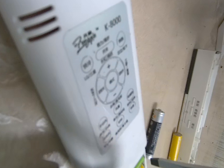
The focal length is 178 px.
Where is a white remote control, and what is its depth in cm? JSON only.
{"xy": [72, 53], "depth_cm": 6.1}
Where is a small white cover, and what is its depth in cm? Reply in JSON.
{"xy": [222, 36], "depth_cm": 26.8}
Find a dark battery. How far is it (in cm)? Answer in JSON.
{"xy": [154, 132], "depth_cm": 15.8}
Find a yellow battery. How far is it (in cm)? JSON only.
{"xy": [175, 146], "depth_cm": 21.7}
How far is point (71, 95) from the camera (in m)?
0.07
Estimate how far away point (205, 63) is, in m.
0.20
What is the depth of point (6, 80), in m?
0.07
